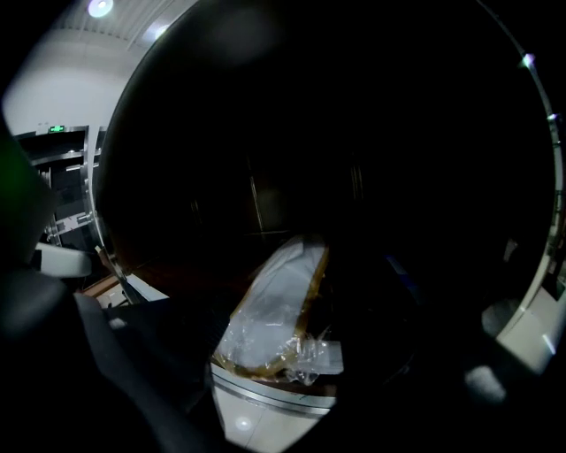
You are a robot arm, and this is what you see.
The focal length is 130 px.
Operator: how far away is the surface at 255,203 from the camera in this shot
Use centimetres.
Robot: 50.7
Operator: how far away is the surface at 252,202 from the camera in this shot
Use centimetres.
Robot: 50.9
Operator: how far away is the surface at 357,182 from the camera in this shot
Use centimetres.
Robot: 37.6
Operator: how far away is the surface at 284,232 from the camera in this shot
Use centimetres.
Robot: 48.9
